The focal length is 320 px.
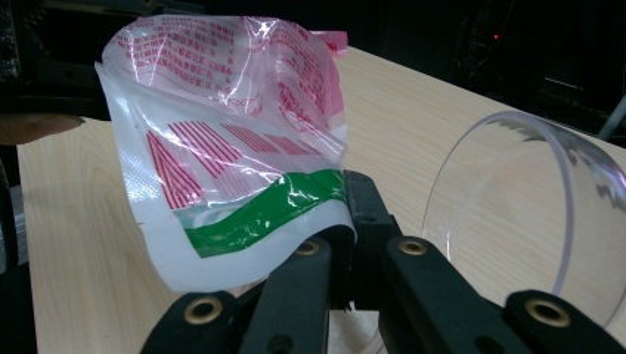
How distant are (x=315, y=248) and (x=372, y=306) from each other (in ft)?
0.078

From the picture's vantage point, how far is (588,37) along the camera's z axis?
1590mm

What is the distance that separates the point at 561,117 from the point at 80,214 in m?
2.119

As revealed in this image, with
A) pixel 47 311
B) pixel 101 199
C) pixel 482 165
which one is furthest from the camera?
pixel 101 199

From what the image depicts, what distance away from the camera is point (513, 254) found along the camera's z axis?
0.275 m

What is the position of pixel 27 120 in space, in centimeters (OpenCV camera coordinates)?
(-13.1, -2.6, 14.6)

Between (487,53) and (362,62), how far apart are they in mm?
1538

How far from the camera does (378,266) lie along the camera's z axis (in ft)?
0.261

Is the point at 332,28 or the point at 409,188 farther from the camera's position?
the point at 332,28

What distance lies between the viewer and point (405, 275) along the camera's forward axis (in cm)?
6.3

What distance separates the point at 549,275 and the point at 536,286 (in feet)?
0.065

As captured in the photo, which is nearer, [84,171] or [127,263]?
[127,263]

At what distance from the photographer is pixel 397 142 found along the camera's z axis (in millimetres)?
408

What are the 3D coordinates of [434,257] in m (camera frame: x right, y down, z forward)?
(0.026, 0.017, 0.068)

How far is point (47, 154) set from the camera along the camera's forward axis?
39.1 cm

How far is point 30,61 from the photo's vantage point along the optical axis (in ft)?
0.440

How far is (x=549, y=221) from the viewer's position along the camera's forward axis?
11.93 inches
